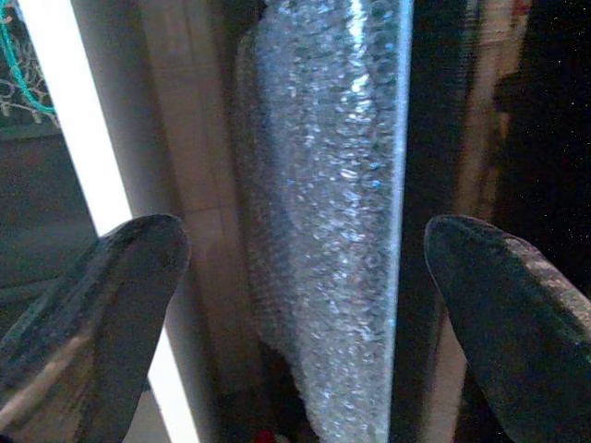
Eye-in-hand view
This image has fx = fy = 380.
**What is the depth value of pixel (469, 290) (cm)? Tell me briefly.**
From the viewpoint of this photo, pixel (469, 290) is 8.0 centimetres away.

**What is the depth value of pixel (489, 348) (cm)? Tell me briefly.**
From the viewpoint of this photo, pixel (489, 348) is 7.5 centimetres away.

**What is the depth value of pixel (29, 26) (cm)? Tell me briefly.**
From the viewpoint of this photo, pixel (29, 26) is 15.4 centimetres away.

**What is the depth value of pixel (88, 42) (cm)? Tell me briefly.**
From the viewpoint of this photo, pixel (88, 42) is 16.3 centimetres away.

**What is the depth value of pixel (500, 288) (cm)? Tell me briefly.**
From the viewpoint of this photo, pixel (500, 288) is 7.1 centimetres away.

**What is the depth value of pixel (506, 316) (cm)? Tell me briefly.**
From the viewpoint of this photo, pixel (506, 316) is 7.0 centimetres away.

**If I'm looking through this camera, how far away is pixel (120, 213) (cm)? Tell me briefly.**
The distance from the camera to pixel (120, 213) is 18.8 centimetres.

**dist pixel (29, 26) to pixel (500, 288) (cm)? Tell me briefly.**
distance from pixel (29, 26) to pixel (500, 288) is roughly 19.4 centimetres

